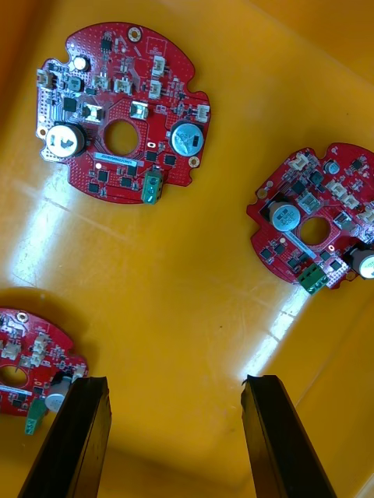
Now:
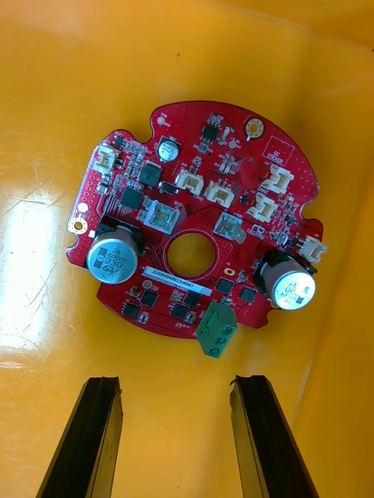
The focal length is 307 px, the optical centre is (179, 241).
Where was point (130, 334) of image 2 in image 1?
[256, 269]
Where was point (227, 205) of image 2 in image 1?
[352, 207]
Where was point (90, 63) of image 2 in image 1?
[299, 104]
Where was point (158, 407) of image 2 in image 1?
[252, 322]
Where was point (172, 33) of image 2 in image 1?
[349, 101]
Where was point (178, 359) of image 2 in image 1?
[276, 294]
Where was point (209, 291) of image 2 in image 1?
[315, 256]
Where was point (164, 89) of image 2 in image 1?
[332, 130]
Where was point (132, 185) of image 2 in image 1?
[302, 180]
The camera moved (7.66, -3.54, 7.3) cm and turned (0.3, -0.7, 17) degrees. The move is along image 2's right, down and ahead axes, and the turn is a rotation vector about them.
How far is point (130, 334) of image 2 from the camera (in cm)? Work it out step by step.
Same point in image 1: (256, 269)
Lens distortion: small
Corrected for the turn = (256, 269) rotated by (-0.3, 0.7, -17) degrees = (265, 246)
Shift in x = 265 - 130 = 135 px
Pixels from centre = 265 - 179 = 86 px
Depth = (focal length * move right - pixels from centre * move ahead) / shift = (307 * 7.66 - 86 * 7.3) / 135 = (2351.62 - 627.8) / 135 = 1723.82 / 135 = 12.8 cm
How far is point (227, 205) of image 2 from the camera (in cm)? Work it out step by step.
Same point in image 1: (352, 207)
Lens distortion: small
Corrected for the turn = (352, 207) rotated by (-0.3, 0.7, -17) degrees = (339, 158)
Shift in x = 339 - 227 = 112 px
Pixels from centre = 339 - 179 = 160 px
Depth = (focal length * move right - pixels from centre * move ahead) / shift = (307 * 7.66 - 160 * 7.3) / 112 = (2351.62 - 1168) / 112 = 1183.62 / 112 = 10.6 cm
